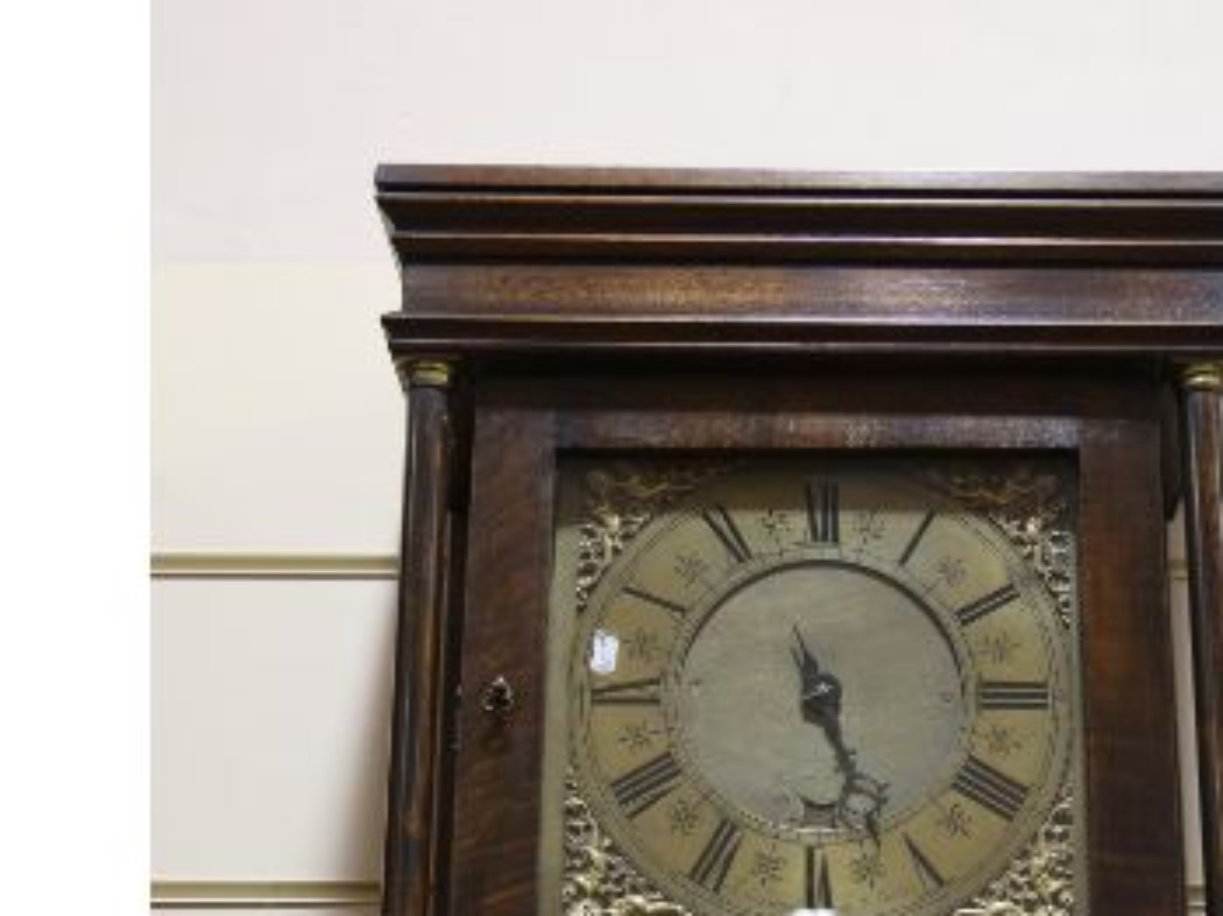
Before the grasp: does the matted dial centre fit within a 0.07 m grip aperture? No
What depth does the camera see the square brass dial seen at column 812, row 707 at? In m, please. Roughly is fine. About 1.8 m
